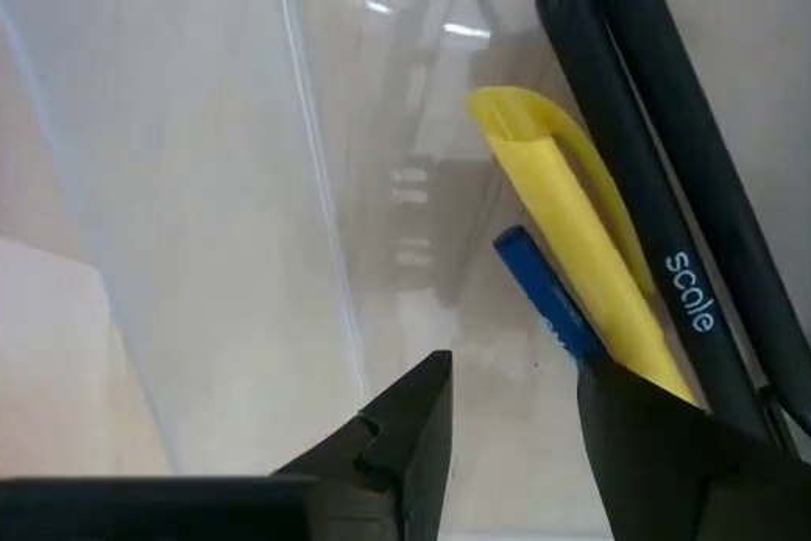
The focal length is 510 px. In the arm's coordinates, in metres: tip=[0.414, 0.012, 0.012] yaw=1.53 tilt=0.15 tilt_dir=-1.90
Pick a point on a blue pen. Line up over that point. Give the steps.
Blue pen: pixel (543, 300)
Where the gripper would land: (525, 340)
Offset right in the picture ≈ 0.003 m
Offset up in the picture ≈ 0.015 m
Picture right, in the arm's axes = (cos(yaw), sin(yaw)) = (cos(1.53), sin(1.53)) = (0.041, 0.999)
Picture up, in the arm's axes = (-sin(yaw), cos(yaw)) = (-0.999, 0.041)
Move = offset right * picture right + offset up * picture up = 0.003 * (0.041, 0.999) + 0.015 * (-0.999, 0.041) = (-0.015, 0.004) m
New position = tip + move = (0.414, 0.012) + (-0.015, 0.004) = (0.399, 0.016) m
Distance to move = sqrt((-0.015)^2 + 0.004^2) = 0.016 m
Lined up to begin with (within 0.02 m)? 0.016 < 0.02, so yes
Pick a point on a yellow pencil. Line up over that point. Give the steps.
Yellow pencil: pixel (579, 234)
Where the gripper would land: (525, 340)
Offset right in the picture ≈ 0.010 m
Offset up in the picture ≈ 0.030 m
Picture right, in the arm's axes = (cos(yaw), sin(yaw)) = (cos(1.53), sin(1.53)) = (0.041, 0.999)
Picture up, in the arm's axes = (-sin(yaw), cos(yaw)) = (-0.999, 0.041)
Move = offset right * picture right + offset up * picture up = 0.010 * (0.041, 0.999) + 0.030 * (-0.999, 0.041) = (-0.030, 0.011) m
New position = tip + move = (0.414, 0.012) + (-0.030, 0.011) = (0.384, 0.023) m
Distance to move = sqrt((-0.030)^2 + 0.011^2) = 0.032 m
Lined up to begin with (within 0.02 m)? 0.032 >= 0.02, so no
